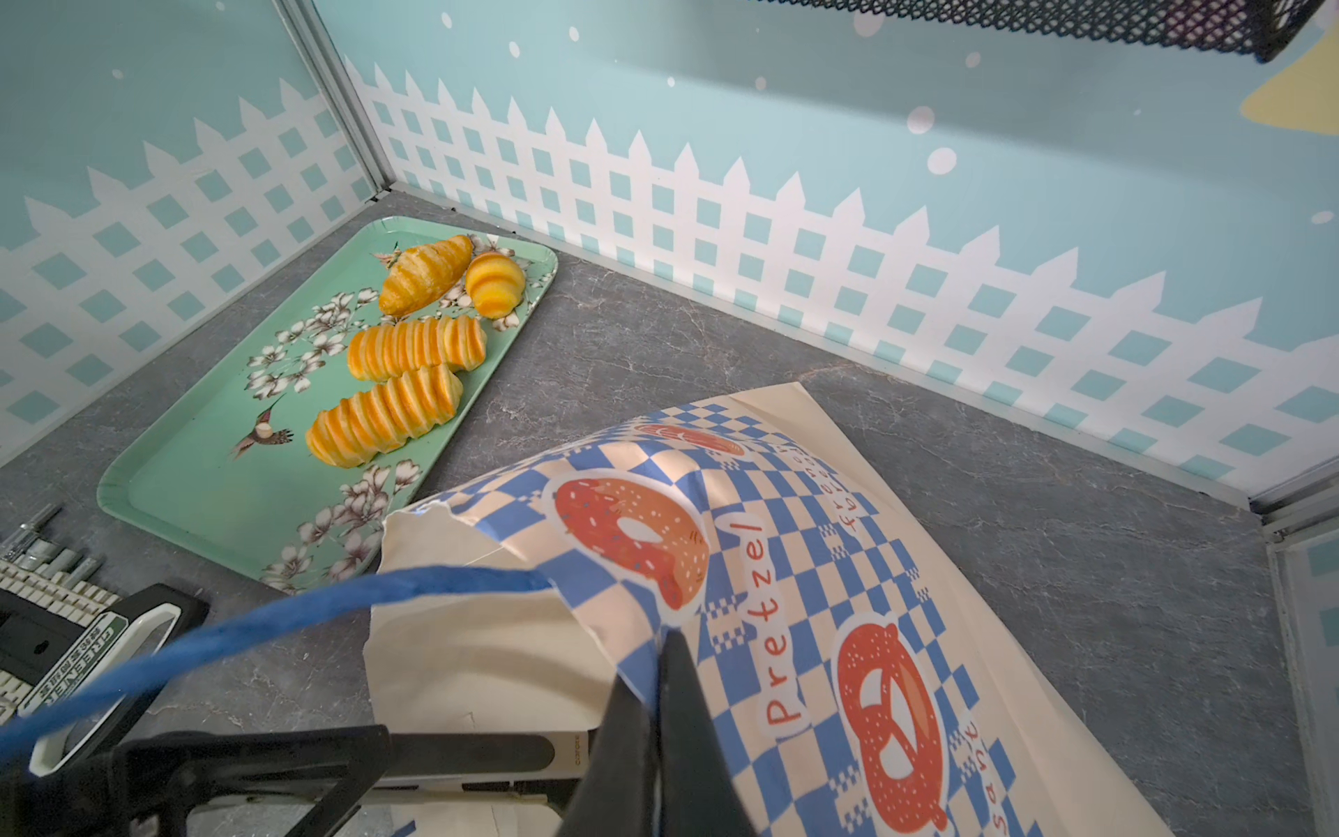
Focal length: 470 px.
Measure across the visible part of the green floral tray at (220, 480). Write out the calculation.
Actual size ≈ 45.7 cm
Edges: (210, 559), (430, 223)
Size in the image = sqrt((430 - 210)^2 + (559 - 223)^2) = 402 px
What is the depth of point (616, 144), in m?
0.54
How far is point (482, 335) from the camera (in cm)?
52.6
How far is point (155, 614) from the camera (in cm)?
38.7
